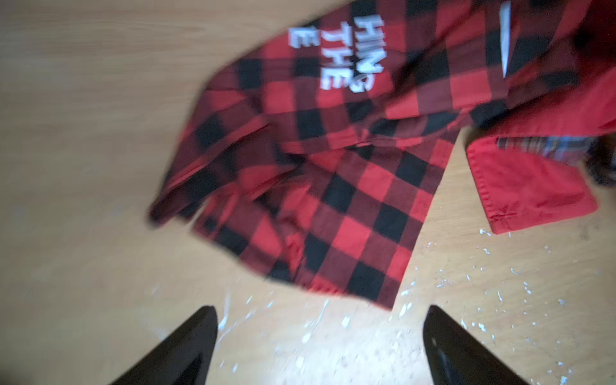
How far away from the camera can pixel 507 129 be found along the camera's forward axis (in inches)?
10.59

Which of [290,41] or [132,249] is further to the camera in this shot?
[290,41]

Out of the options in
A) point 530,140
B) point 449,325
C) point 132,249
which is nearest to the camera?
point 449,325

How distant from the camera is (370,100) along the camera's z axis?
0.295 m

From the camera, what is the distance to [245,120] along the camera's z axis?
270mm

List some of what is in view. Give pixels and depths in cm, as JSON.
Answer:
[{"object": "small label", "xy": [505, 36], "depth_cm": 24.2}]

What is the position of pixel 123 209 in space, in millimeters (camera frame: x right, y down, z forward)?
(-225, 18, 256)

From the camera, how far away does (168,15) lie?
0.307 meters

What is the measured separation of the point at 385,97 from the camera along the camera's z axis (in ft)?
0.962

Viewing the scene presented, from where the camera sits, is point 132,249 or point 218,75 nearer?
point 132,249

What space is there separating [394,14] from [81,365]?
0.528 meters

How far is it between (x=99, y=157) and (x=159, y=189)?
8.2 centimetres

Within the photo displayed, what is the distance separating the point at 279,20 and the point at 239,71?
0.113 m

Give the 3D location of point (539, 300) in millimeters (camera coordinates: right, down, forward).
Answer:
(302, 135, 287)

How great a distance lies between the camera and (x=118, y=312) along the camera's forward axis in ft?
0.777

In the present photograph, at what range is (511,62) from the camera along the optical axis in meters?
0.247

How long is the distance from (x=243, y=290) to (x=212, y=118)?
20.0 centimetres

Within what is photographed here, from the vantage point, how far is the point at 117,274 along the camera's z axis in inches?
9.57
